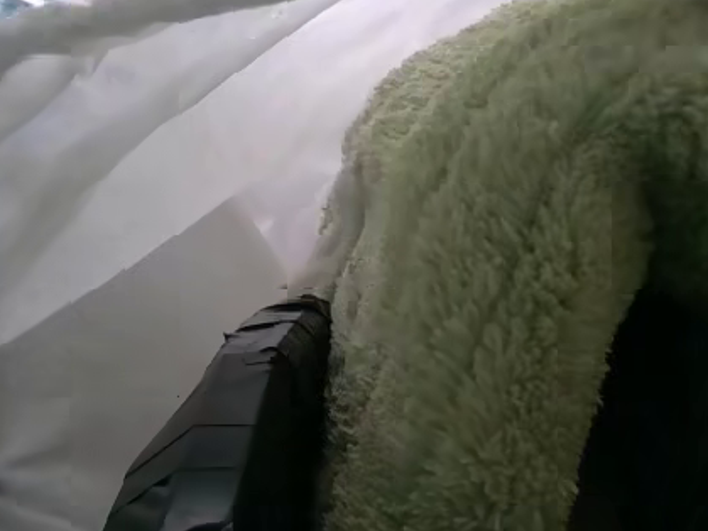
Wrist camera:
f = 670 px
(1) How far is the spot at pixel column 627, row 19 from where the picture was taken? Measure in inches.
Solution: The distance from the camera to the spot at pixel column 627, row 19 is 2.5 inches.
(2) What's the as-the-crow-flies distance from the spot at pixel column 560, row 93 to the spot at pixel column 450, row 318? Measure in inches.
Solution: The distance separating the spot at pixel column 560, row 93 and the spot at pixel column 450, row 318 is roughly 0.9 inches.
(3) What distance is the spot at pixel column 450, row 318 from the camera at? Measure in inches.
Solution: The camera's distance to the spot at pixel column 450, row 318 comes out to 2.4 inches.
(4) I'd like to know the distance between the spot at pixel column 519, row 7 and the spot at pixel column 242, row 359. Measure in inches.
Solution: The spot at pixel column 519, row 7 and the spot at pixel column 242, row 359 are 1.9 inches apart.
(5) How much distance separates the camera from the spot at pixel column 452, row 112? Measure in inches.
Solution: From where the picture was taken, the spot at pixel column 452, row 112 is about 2.6 inches away.
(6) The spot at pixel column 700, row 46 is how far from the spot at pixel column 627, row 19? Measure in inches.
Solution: The straight-line distance between the spot at pixel column 627, row 19 and the spot at pixel column 700, row 46 is 0.3 inches.
